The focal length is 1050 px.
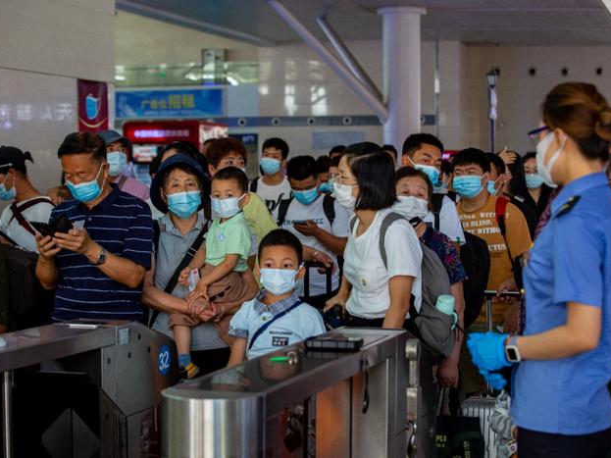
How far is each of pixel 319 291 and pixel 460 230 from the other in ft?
5.36

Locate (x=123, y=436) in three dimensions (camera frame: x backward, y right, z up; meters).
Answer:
(-4.62, -0.80, -0.91)

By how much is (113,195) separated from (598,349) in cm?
265

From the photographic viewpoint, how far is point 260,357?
134 inches

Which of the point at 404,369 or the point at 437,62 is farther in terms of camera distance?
the point at 437,62

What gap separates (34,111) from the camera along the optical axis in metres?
9.21

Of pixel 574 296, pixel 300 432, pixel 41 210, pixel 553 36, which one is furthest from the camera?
pixel 553 36

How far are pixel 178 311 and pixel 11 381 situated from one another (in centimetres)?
124

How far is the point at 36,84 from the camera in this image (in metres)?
9.23

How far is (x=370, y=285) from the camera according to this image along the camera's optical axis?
14.8 ft

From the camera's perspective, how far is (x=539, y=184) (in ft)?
28.8

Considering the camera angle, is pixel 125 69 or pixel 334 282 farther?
pixel 125 69

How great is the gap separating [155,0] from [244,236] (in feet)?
41.3

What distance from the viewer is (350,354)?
11.7 ft

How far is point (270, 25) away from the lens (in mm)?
20450

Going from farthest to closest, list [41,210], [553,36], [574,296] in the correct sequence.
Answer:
[553,36] > [41,210] > [574,296]

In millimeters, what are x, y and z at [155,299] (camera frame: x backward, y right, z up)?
(-5250, -746, -351)

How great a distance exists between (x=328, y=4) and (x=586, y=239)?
608 inches

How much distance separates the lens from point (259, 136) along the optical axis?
23.8 metres

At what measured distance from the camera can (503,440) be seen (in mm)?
4590

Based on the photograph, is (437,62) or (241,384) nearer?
(241,384)

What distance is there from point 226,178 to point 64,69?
433 cm

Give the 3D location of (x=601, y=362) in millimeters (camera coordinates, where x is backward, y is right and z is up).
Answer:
(-3050, 860, -388)
